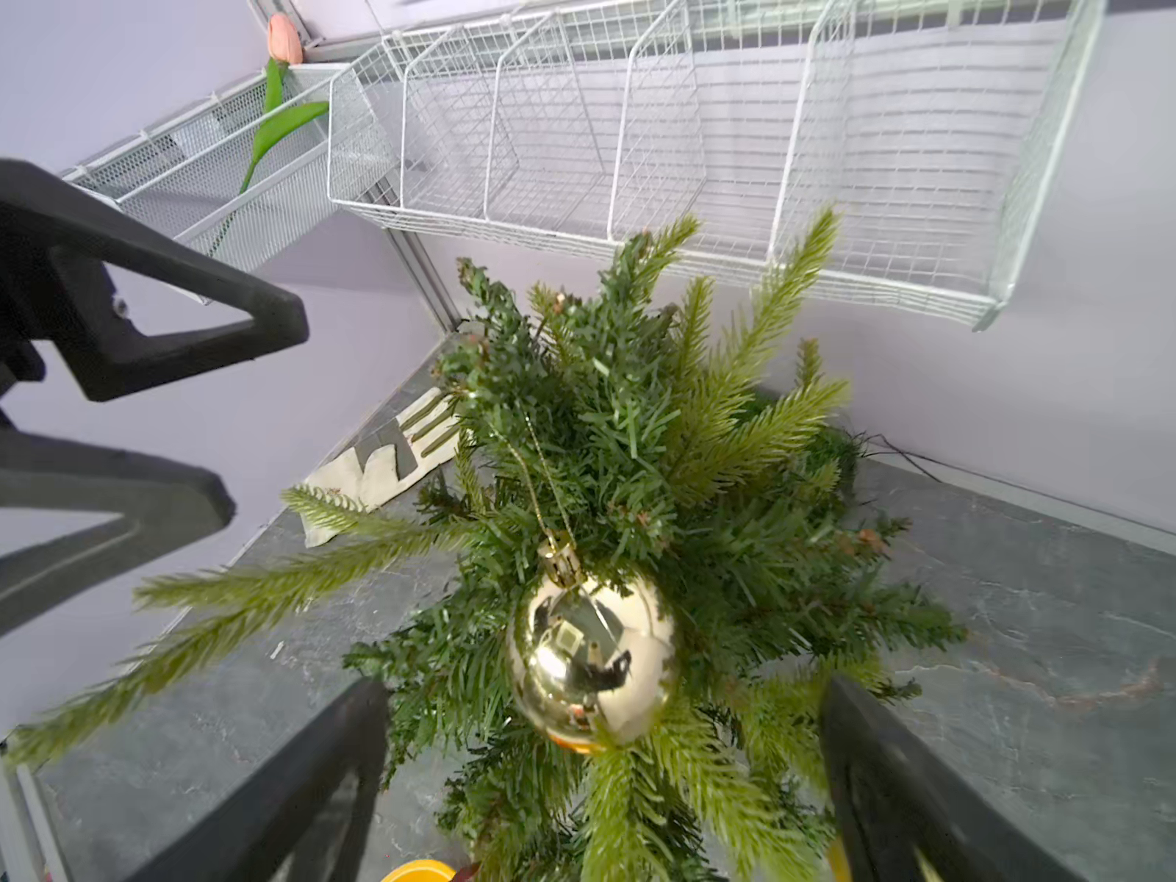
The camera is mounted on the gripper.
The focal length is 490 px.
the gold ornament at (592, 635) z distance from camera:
14.3 centimeters
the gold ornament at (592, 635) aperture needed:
5.0 centimeters
